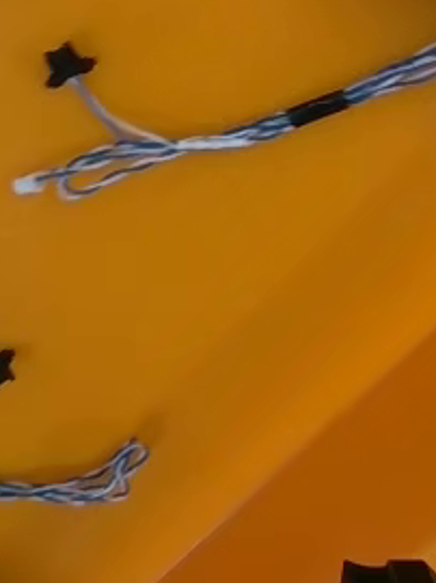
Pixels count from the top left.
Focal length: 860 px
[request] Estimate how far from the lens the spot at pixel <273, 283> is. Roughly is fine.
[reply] 11 in.
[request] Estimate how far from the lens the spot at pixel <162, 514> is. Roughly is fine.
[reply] 12 in.
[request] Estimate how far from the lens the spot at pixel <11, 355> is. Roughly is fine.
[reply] 11 in.
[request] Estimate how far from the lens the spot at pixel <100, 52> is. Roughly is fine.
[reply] 9 in.
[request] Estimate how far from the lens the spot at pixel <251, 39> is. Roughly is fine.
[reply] 9 in.
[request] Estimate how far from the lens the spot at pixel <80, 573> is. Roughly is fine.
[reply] 12 in.
